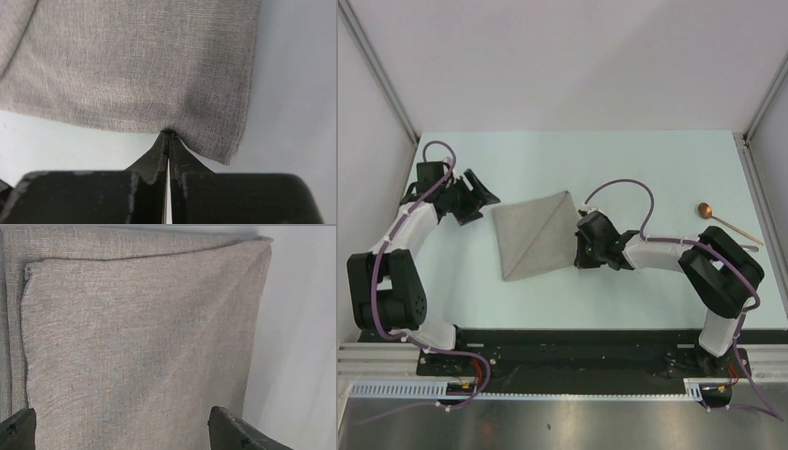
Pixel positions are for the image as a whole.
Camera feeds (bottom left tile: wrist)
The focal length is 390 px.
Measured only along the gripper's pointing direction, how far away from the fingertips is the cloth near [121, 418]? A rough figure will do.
Something like 0.08 m.
